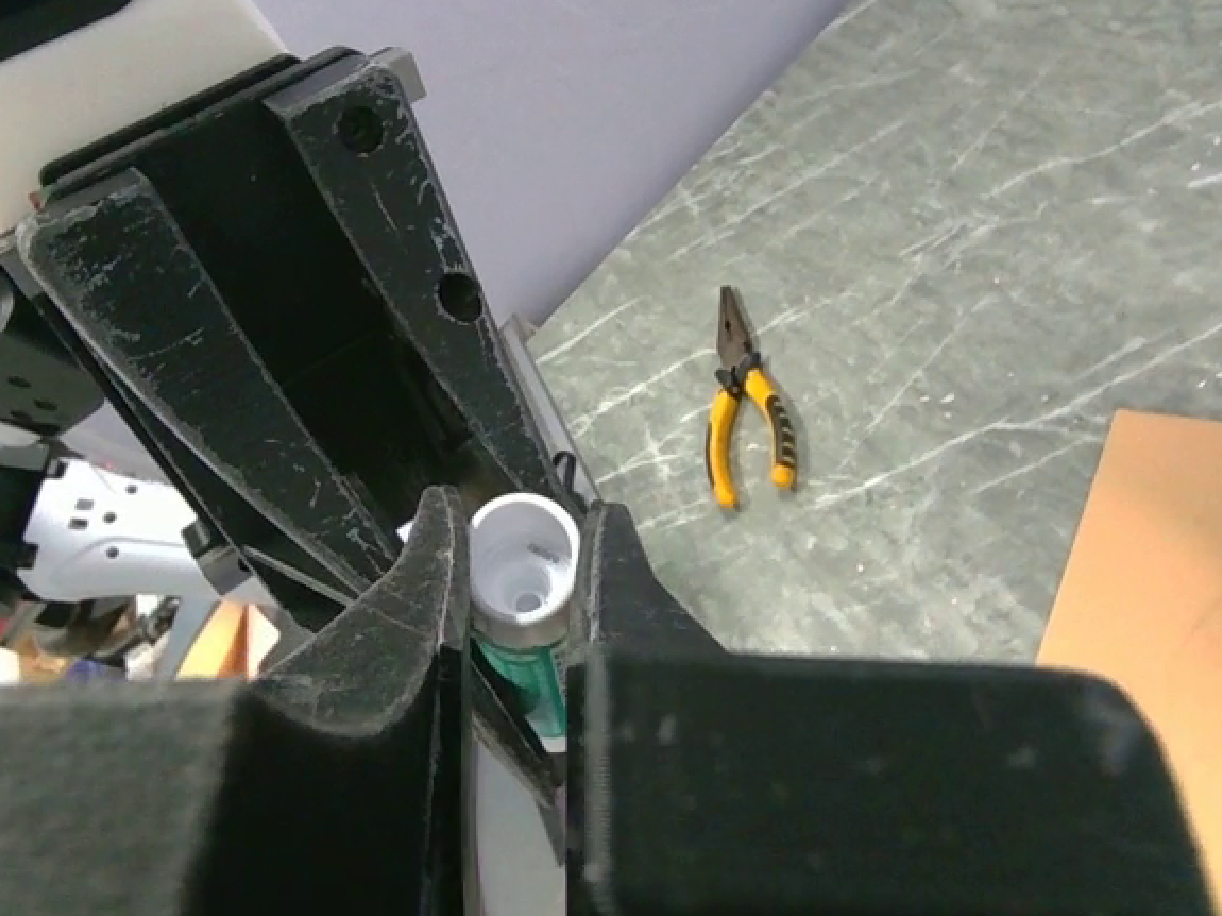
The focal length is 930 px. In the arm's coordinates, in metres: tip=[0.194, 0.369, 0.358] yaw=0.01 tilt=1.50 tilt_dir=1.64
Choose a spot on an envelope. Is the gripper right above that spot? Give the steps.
Envelope: at (1220, 598)
Going straight down, the gripper lands at: (1148, 822)
Offset right in the picture ≈ 0.053 m
Offset up in the picture ≈ 0.077 m
Picture right, in the arm's axes = (cos(yaw), sin(yaw)) = (cos(0.01), sin(0.01)) = (1.000, 0.010)
Picture up, in the arm's axes = (-sin(yaw), cos(yaw)) = (-0.010, 1.000)
Move = offset right × picture right + offset up × picture up = 0.053 × (1.000, 0.010) + 0.077 × (-0.010, 1.000) = (0.052, 0.078) m
Goal = tip + move = (0.194, 0.369) + (0.052, 0.078) = (0.246, 0.447) m
Length of the move = √(0.052² + 0.078²) = 0.094 m
Lined up (within 0.02 m)? 0.094 ≥ 0.02, so no
